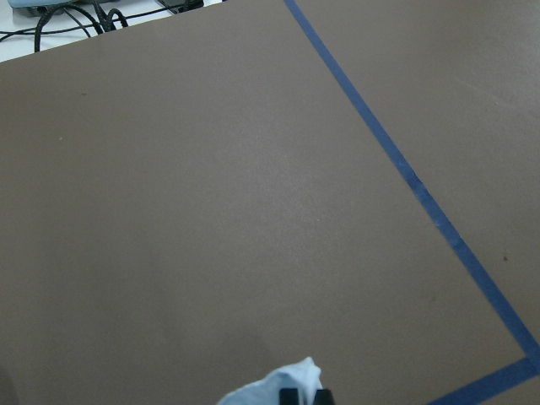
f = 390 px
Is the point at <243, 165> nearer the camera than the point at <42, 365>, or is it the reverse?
Closer: the point at <42, 365>

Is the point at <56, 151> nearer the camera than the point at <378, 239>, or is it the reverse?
Closer: the point at <378, 239>

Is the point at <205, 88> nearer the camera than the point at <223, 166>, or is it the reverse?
Closer: the point at <223, 166>

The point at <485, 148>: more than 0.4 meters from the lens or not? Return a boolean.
false

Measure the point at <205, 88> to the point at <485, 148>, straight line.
Around 0.231 meters.

